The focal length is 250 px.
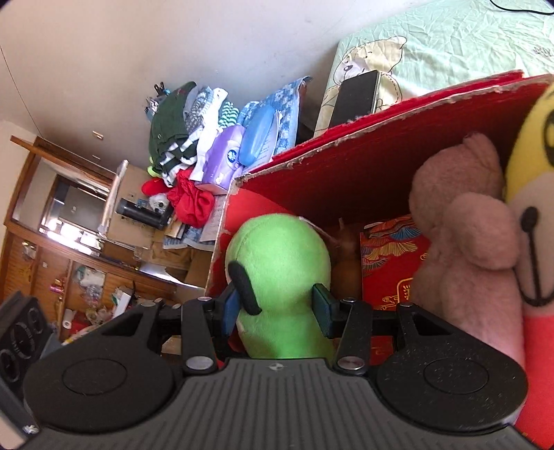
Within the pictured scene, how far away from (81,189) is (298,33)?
399.4 cm

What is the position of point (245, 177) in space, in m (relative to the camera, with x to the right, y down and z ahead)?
(-0.027, -0.041, 0.220)

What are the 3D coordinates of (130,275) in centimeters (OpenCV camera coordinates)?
(-142.4, 48.6, 217.6)

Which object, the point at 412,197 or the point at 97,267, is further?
the point at 97,267

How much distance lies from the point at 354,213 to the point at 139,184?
3.565 feet

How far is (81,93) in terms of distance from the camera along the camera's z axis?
0.848 meters

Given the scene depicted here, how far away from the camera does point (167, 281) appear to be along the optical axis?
8.094 feet

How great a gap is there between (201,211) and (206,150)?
14.2cm

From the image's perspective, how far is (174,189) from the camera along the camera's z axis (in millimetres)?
667

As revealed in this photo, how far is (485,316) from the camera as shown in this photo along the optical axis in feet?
0.212

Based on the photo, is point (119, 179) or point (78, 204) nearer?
point (119, 179)

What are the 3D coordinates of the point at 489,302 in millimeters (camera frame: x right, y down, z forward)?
(76, 28, 66)

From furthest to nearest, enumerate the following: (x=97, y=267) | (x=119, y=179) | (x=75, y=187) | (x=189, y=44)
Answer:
(x=75, y=187), (x=97, y=267), (x=119, y=179), (x=189, y=44)

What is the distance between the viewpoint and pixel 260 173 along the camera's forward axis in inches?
8.18

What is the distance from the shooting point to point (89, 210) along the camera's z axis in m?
3.142

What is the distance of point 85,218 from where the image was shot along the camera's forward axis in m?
3.088

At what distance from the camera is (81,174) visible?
4.354 ft

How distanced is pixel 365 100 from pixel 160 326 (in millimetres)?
351

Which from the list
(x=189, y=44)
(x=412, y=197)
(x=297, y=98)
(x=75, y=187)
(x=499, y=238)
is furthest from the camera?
(x=75, y=187)

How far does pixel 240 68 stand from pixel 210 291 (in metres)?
0.657

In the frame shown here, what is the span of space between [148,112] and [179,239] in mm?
594

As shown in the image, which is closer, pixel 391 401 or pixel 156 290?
pixel 391 401

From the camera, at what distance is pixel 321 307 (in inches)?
4.31
